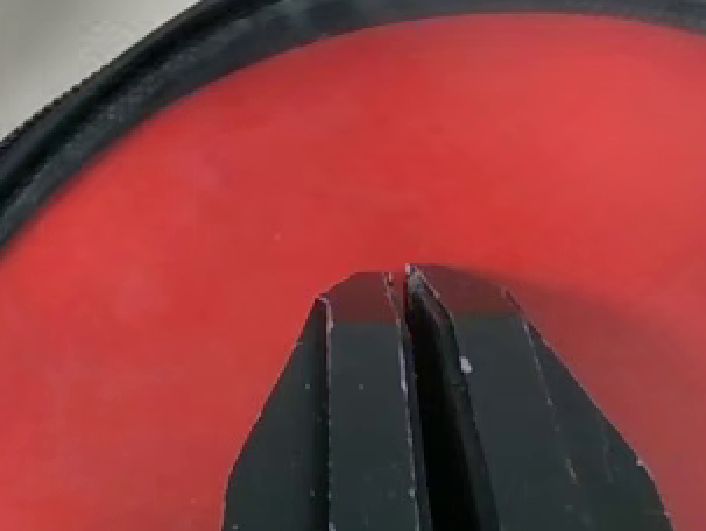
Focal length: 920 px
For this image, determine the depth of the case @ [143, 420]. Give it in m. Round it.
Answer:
about 0.11 metres
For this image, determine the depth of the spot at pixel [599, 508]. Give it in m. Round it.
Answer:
about 0.07 metres
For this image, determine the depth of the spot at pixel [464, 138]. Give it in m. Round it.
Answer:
about 0.12 metres
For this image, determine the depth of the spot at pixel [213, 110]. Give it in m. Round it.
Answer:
about 0.12 metres
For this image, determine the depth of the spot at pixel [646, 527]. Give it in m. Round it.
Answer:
about 0.07 metres
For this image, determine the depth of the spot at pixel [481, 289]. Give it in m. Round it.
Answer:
about 0.09 metres
